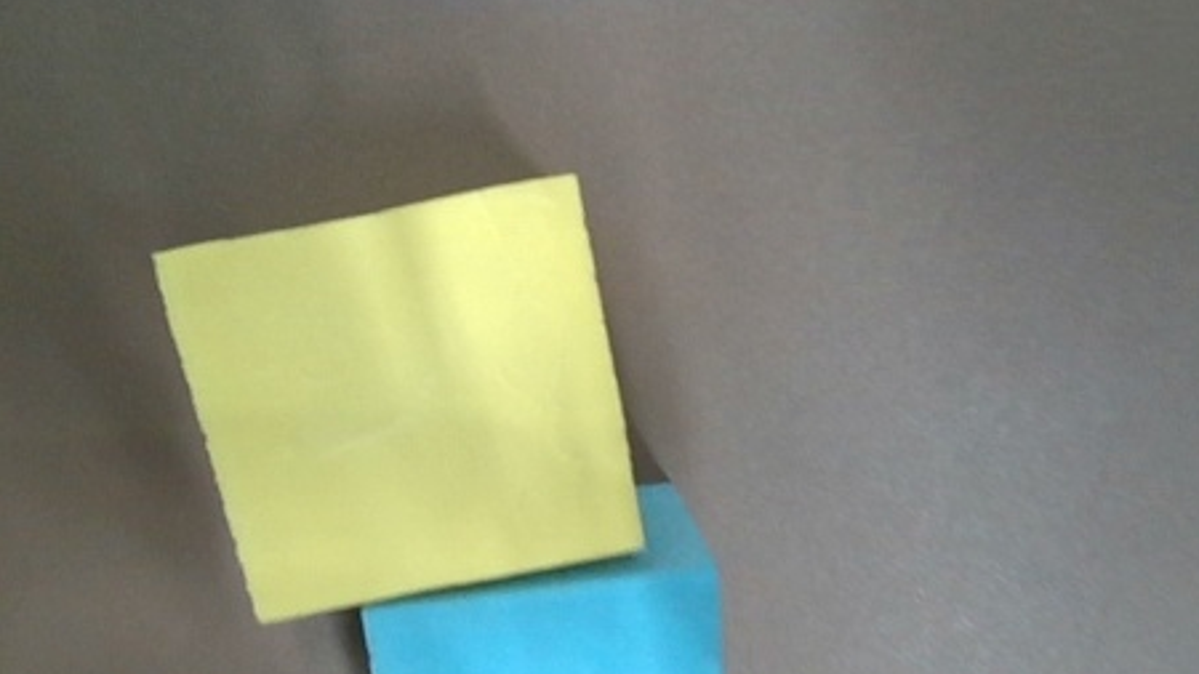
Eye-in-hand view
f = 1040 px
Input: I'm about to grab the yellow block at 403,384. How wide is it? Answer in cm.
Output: 6.3
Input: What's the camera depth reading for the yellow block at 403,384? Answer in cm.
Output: 15.7
